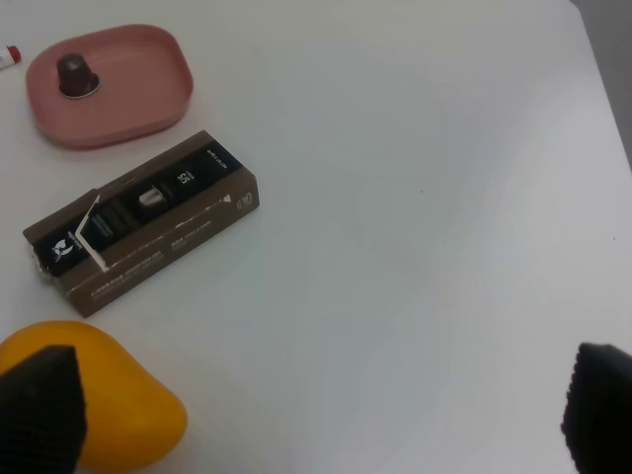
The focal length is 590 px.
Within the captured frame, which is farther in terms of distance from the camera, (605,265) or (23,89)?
(23,89)

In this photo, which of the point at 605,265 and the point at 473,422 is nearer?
the point at 473,422

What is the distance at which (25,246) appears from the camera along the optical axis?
43.6 cm

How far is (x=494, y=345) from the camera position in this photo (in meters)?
0.386

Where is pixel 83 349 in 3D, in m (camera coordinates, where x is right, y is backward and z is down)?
(-0.123, -0.321, 0.058)

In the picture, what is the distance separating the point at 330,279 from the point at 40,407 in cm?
32.1

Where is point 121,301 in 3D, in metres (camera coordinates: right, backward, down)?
(-0.131, -0.409, 0.042)

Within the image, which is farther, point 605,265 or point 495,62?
point 495,62

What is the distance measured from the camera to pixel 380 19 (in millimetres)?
598

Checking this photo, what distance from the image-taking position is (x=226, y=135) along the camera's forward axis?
0.502 metres

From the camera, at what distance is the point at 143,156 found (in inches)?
19.23

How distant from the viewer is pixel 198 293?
0.412 m

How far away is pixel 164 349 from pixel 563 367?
25.4cm

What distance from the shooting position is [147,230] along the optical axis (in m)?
0.405

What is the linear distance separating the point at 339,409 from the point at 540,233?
20.0 centimetres

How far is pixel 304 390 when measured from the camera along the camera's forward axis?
0.369 m

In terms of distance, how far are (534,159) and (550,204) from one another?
0.047 metres

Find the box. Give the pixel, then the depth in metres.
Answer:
(149, 221), 0.409 metres
